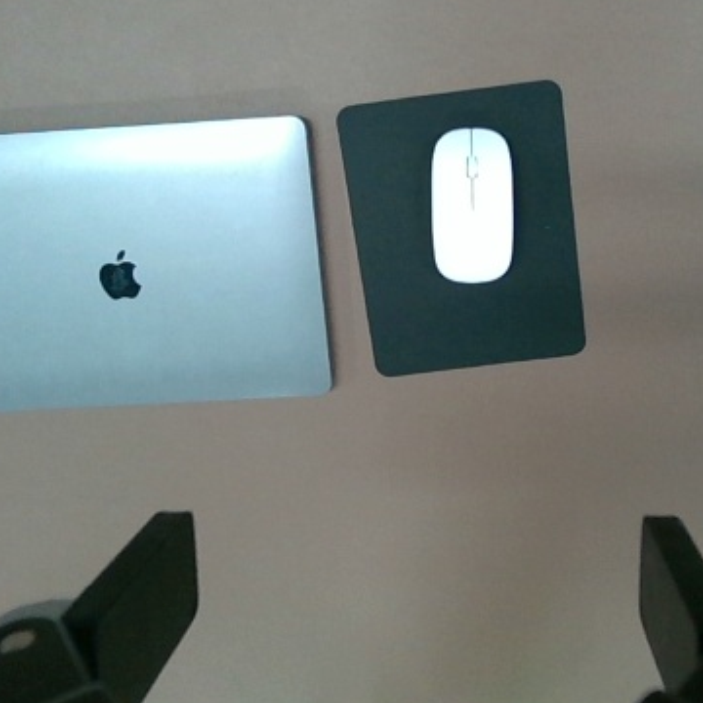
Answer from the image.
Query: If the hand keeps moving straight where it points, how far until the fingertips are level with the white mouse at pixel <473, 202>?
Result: 15.0 in.
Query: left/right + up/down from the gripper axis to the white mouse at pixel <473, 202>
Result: Right: 0.6 in, then up: 3.0 in.
